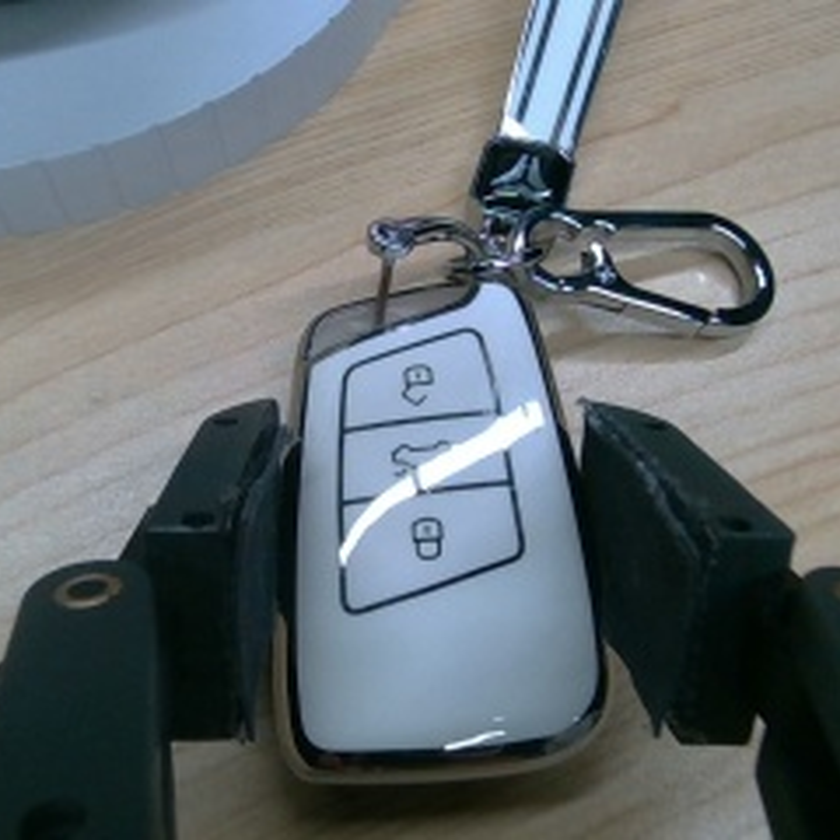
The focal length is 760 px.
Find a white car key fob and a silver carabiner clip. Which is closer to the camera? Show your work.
White car key fob: pixel (442, 656), depth: about 7.9 cm
Silver carabiner clip: pixel (607, 236), depth: about 12.0 cm
Depths: 7.9 < 12.0
Closer to the camera: white car key fob
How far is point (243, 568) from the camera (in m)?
0.075
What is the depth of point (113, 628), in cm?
6.3
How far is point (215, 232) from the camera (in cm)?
13.6
